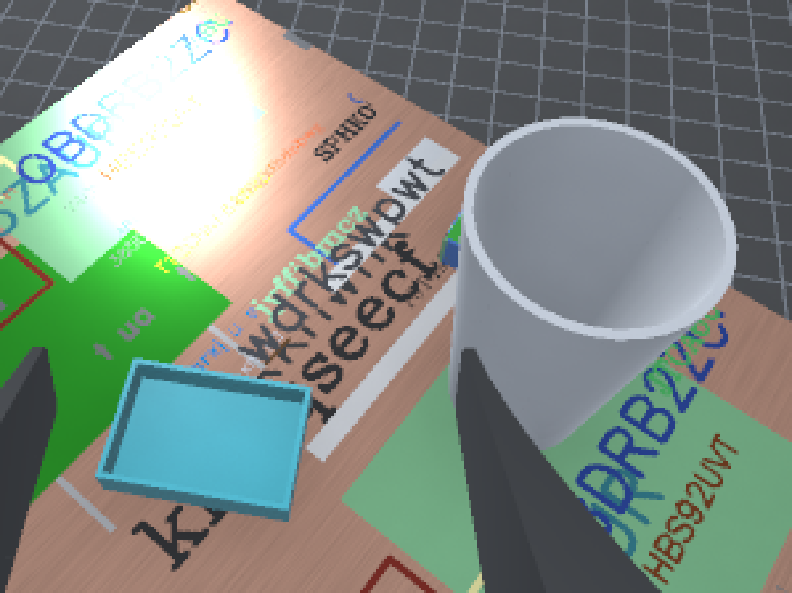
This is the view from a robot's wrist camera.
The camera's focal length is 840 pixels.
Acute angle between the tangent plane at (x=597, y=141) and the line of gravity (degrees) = 7
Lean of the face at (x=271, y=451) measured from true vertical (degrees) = 90
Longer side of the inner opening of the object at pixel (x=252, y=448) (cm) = 6.4
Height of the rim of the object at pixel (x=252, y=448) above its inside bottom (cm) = 1.2
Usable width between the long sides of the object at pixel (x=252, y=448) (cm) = 4.2
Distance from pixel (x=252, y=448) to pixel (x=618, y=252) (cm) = 14.7
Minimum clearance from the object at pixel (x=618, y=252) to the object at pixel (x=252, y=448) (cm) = 5.2
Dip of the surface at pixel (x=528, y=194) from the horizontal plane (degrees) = 84
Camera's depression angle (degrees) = 59
